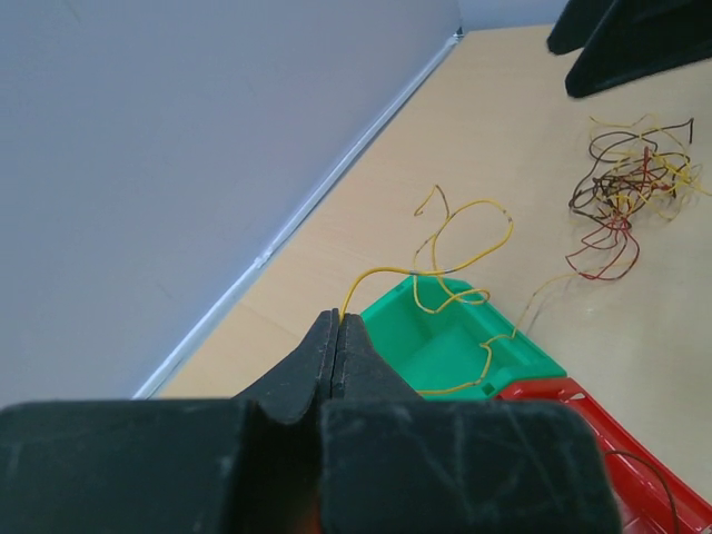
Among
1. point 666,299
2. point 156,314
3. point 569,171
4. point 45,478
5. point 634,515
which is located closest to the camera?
point 45,478

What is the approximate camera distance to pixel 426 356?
0.390 metres

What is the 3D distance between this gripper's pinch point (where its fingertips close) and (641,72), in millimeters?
166

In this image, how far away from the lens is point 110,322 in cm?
47.6

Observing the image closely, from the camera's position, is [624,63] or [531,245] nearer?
[624,63]

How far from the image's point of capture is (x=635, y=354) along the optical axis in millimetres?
325

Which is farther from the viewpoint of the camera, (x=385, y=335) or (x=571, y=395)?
(x=385, y=335)

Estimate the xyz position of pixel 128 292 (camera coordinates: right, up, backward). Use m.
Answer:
(-0.257, -0.021, -0.482)

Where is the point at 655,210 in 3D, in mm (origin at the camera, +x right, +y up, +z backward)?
(270, 57, -391)

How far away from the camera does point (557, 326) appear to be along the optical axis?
362mm

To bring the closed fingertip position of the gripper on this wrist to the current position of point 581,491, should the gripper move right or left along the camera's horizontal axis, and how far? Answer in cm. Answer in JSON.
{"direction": "right", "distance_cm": 2.1}

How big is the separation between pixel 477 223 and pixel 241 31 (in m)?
0.342

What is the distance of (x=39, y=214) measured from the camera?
0.400 metres

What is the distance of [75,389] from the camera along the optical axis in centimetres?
46.9

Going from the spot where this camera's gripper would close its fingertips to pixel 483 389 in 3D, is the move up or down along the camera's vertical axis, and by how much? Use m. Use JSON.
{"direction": "down", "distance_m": 0.057}

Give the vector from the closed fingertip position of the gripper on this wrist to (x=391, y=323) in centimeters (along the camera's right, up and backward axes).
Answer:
(3.3, -2.5, -21.6)

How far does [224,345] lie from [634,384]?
409 millimetres

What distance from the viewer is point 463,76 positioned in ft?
2.172

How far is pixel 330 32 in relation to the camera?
57.8cm

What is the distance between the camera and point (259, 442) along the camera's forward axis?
43 millimetres

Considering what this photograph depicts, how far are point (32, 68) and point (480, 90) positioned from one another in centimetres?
52.3

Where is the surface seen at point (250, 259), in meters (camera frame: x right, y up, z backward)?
(-0.146, 0.018, -0.587)

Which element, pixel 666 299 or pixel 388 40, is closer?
pixel 666 299

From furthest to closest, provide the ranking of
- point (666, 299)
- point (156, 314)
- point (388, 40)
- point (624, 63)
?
1. point (388, 40)
2. point (156, 314)
3. point (666, 299)
4. point (624, 63)

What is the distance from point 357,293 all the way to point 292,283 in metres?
0.096

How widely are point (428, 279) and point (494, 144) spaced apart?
264 millimetres

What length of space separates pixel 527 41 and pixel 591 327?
49.6 centimetres
